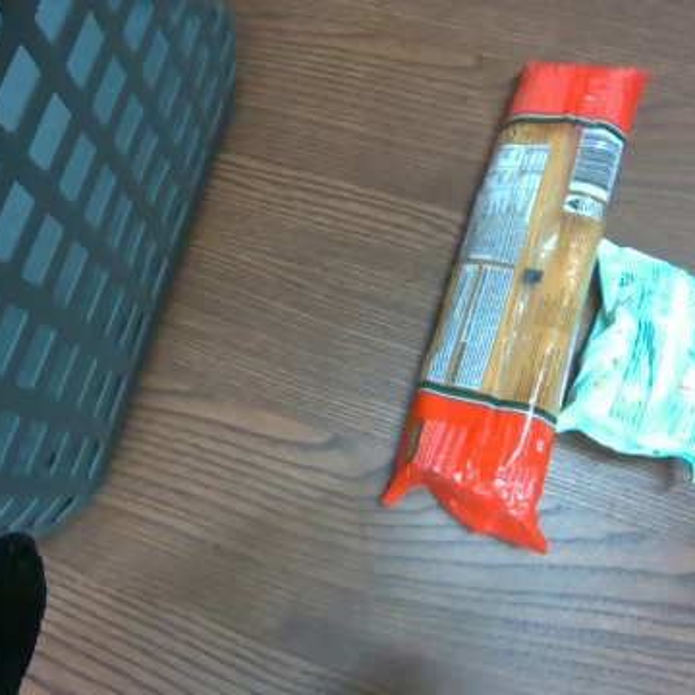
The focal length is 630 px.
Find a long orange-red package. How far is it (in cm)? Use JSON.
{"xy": [481, 423], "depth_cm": 33.0}
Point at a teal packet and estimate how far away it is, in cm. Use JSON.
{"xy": [639, 406], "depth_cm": 33.4}
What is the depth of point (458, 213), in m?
0.405
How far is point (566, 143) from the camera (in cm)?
36.6
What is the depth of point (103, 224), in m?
0.276
